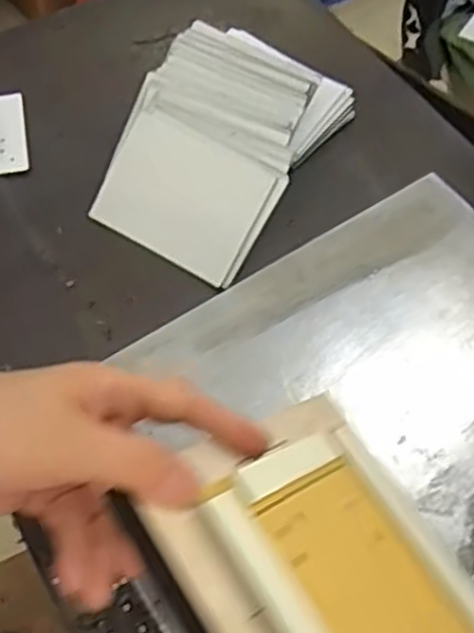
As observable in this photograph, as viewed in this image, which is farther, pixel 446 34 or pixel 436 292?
pixel 446 34

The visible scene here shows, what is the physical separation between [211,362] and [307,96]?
214mm

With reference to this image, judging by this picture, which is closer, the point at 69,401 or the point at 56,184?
the point at 69,401

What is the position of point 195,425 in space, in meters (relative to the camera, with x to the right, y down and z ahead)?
(-0.019, 0.048, 0.332)

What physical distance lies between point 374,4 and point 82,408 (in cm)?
218.6

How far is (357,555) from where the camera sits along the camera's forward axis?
1.094ft

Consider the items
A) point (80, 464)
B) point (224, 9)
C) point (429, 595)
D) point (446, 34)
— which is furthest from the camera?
point (446, 34)

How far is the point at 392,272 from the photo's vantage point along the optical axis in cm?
48.5

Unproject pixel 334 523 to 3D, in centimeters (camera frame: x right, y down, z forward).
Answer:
(4.2, 9.1, 33.7)

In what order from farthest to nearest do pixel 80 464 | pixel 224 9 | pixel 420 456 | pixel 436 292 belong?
pixel 224 9 > pixel 436 292 > pixel 420 456 > pixel 80 464

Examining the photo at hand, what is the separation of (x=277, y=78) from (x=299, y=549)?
1.130 feet

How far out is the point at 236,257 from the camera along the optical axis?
19.40 inches

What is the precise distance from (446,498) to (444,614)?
0.290ft

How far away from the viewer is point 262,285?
1.529 ft

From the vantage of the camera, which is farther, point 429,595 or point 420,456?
point 420,456

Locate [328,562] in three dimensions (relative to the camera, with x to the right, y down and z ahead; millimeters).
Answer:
(37, 102, 319)

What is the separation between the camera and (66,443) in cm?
28.8

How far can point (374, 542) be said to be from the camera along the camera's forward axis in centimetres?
34.6

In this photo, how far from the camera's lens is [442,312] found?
1.549ft

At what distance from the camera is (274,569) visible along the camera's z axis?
305 millimetres

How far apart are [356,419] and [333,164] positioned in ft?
0.759

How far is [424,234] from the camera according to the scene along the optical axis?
50.4cm

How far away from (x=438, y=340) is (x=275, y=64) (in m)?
0.242
